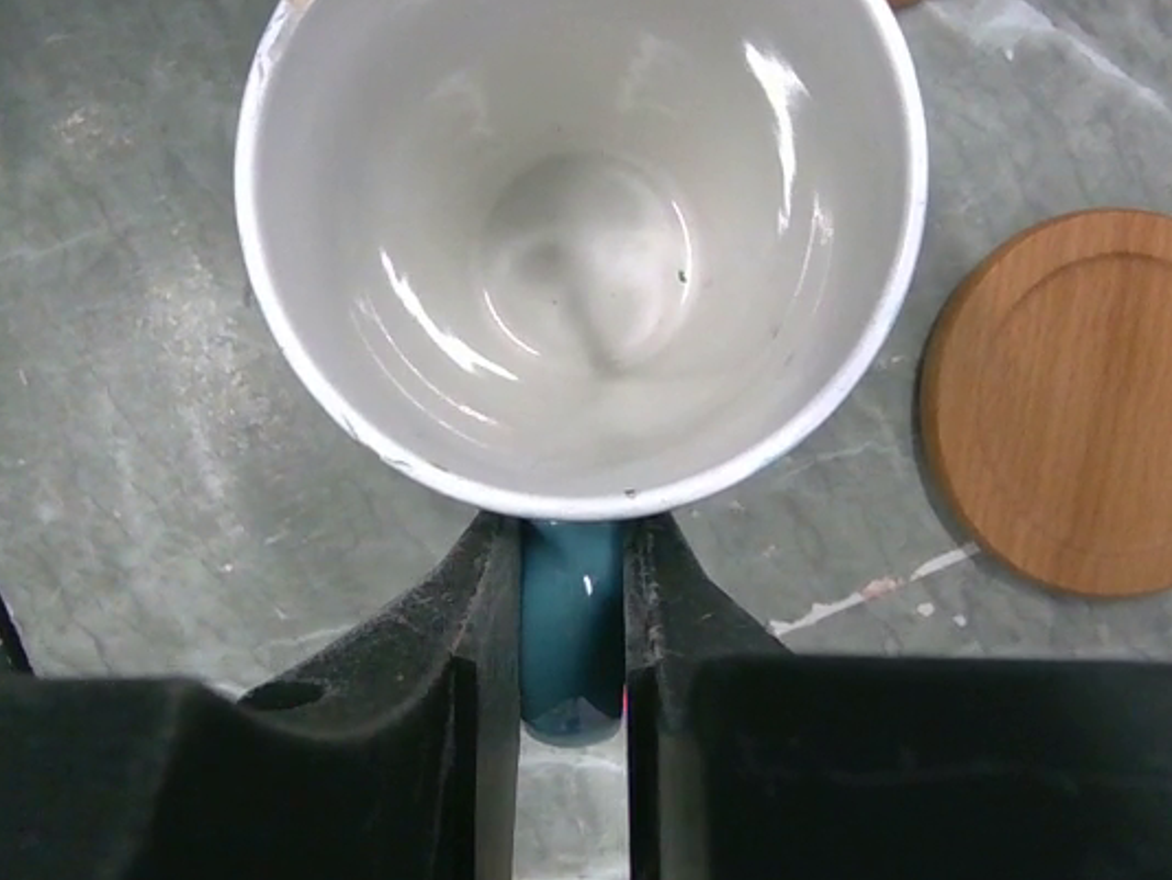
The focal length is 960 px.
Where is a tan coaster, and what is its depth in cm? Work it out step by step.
Pixel: (1113, 380)
Edges: (1111, 211), (1111, 593)
Span in the image = 593 - 211 = 382 px
Real span ≈ 8.8 cm
Depth = focal length · real span / span in the image = 960 · 8.8 / 382 = 22.1 cm
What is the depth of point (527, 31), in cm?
13.1
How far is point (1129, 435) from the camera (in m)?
0.219
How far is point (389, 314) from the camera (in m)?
0.126
